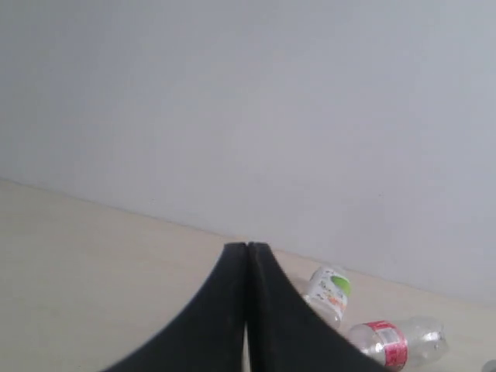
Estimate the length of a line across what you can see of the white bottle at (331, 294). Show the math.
True span: about 5.7 cm
Endpoints: (309, 283), (346, 302)
Span in the image = sqrt((346 - 309)^2 + (302 - 283)^2) = 42 px
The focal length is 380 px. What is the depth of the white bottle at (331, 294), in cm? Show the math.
Depth = focal length * true span / span in the image = 380 * 5.7 / 42 = 51.6 cm
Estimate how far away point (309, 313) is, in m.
0.08
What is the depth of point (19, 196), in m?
0.63
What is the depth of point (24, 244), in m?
0.52
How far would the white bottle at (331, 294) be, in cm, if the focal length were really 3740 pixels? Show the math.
Depth = focal length * true span / span in the image = 3740 * 5.7 / 42 = 507.6 cm
